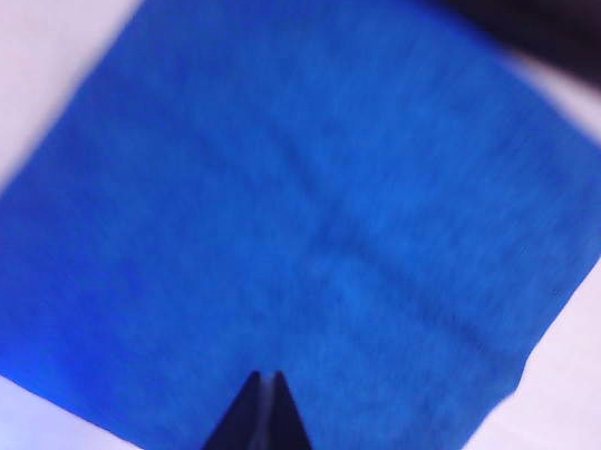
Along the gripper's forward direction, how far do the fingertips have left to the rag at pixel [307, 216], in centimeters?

16.6

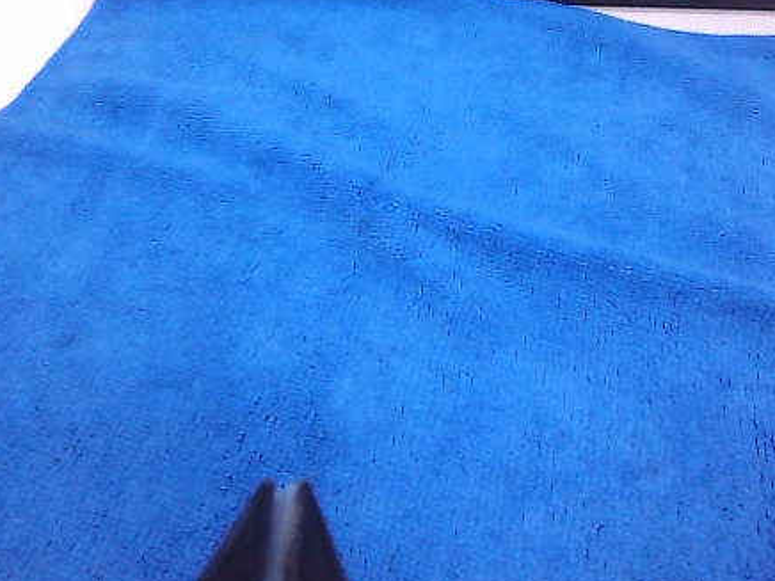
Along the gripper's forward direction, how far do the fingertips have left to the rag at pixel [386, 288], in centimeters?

13.3

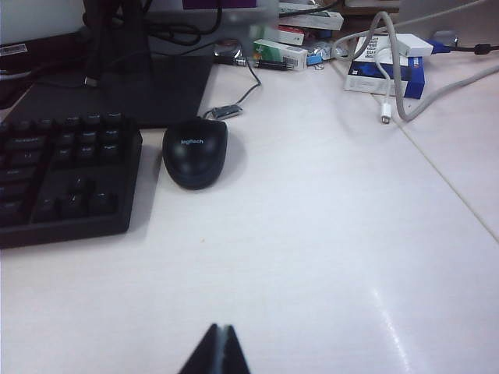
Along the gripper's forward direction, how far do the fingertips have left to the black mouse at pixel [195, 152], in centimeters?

22.8

